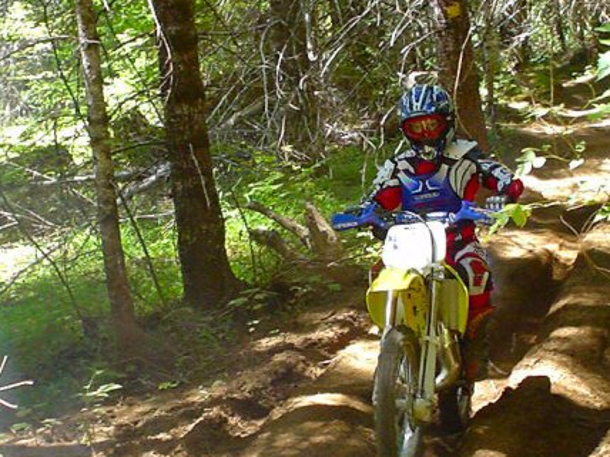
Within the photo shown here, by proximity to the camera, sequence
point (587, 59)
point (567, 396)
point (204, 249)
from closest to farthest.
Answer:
point (567, 396), point (204, 249), point (587, 59)

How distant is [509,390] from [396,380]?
52.4 inches

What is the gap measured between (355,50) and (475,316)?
5.56 m

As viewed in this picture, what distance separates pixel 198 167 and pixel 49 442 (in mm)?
3197

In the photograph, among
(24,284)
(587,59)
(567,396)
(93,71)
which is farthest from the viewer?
(587,59)

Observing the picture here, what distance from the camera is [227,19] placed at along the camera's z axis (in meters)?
13.0

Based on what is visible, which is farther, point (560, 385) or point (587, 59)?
point (587, 59)

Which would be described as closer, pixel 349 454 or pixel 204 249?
pixel 349 454

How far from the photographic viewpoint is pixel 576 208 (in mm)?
11579

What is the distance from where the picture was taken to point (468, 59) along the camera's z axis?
397 inches

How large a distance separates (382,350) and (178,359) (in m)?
3.63

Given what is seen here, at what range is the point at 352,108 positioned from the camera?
1237 cm

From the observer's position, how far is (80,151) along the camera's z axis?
13.9 metres

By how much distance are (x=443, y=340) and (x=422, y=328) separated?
0.69ft

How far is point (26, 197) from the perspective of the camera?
1016cm

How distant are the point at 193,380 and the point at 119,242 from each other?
1.43 m

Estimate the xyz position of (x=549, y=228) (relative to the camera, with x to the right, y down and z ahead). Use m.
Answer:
(2.73, 0.00, 11.56)

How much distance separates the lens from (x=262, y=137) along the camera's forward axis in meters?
12.3

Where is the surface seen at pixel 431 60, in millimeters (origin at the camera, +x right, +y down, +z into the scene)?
(1374, -1839, 11237)

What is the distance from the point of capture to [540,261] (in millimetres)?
10303

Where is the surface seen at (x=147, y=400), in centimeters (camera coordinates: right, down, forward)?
(-134, 147, 870)

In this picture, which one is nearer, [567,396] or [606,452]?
[606,452]

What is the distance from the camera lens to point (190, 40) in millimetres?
9898
